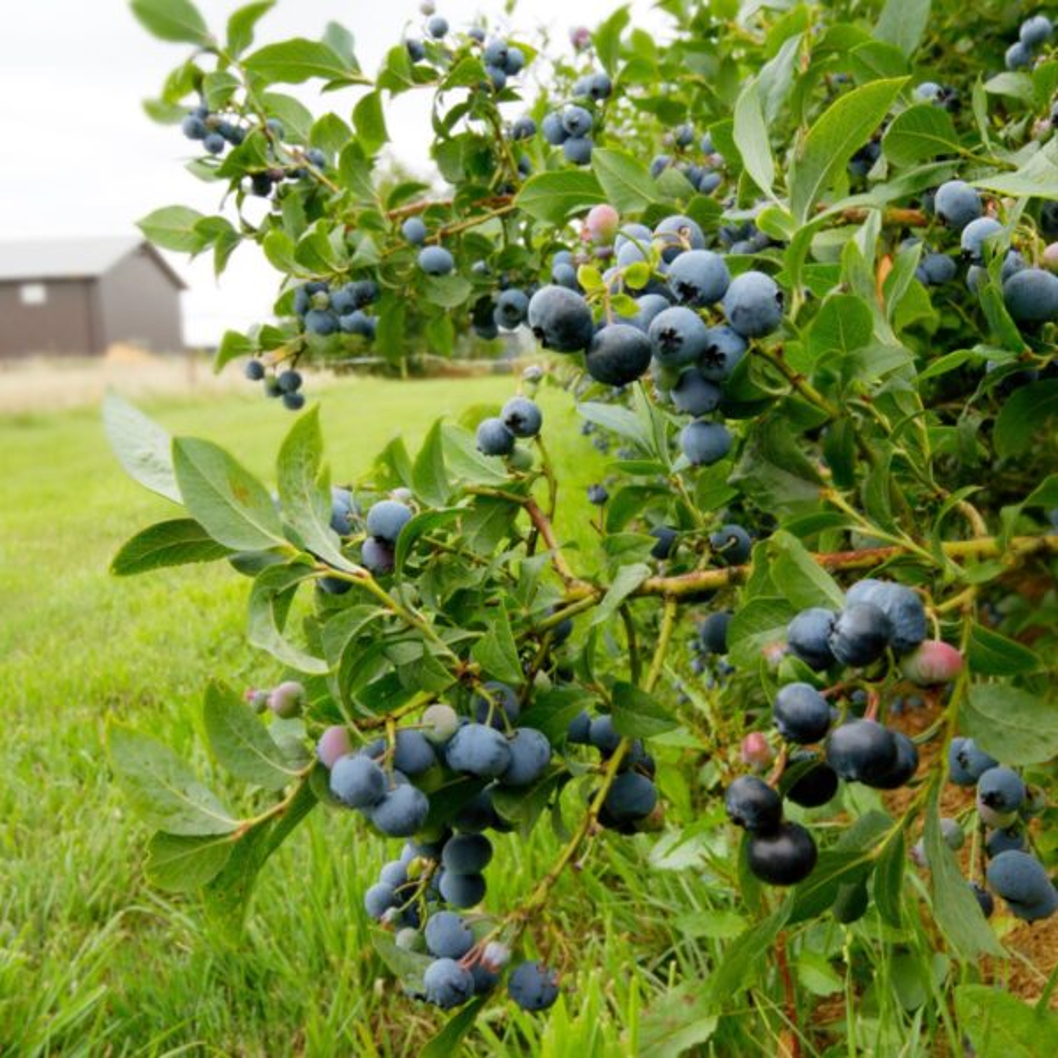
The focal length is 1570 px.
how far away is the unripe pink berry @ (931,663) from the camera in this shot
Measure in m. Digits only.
0.359
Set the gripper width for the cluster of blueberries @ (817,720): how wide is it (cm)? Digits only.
5.5
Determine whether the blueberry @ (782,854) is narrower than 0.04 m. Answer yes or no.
yes
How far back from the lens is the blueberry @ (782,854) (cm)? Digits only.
37.3
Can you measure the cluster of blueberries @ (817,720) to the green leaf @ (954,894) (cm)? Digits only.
7.4
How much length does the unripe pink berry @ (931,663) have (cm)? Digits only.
1.4
